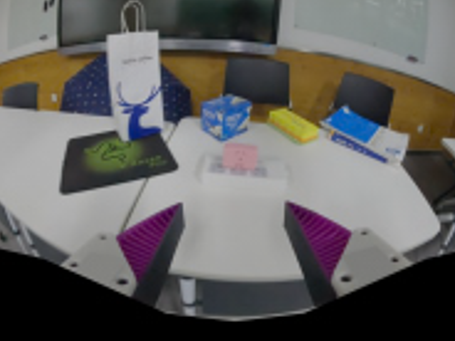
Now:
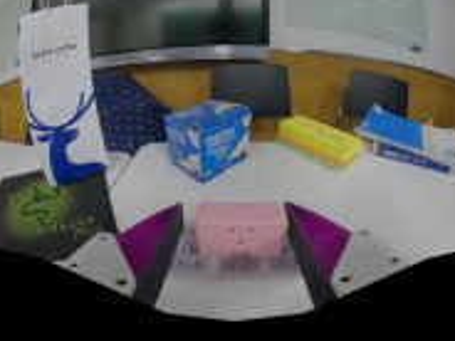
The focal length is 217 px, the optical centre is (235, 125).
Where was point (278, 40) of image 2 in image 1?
[284, 40]
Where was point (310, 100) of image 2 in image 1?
[307, 93]
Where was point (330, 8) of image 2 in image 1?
[334, 16]
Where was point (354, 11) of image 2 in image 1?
[356, 20]
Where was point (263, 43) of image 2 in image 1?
[271, 41]
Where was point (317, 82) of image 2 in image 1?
[316, 79]
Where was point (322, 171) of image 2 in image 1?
[290, 144]
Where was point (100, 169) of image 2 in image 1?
[157, 131]
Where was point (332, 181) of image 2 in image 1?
[294, 150]
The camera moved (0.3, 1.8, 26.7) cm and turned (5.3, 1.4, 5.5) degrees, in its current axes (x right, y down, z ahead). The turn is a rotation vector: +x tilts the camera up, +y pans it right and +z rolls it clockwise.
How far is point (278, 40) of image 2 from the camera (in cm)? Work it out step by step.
Same point in image 1: (284, 40)
Lens distortion: too large to triangulate
Depth by eye ≈ 130.9 cm
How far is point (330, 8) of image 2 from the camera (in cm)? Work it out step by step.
Same point in image 1: (334, 16)
Lens distortion: too large to triangulate
Depth by eye ≈ 121.2 cm
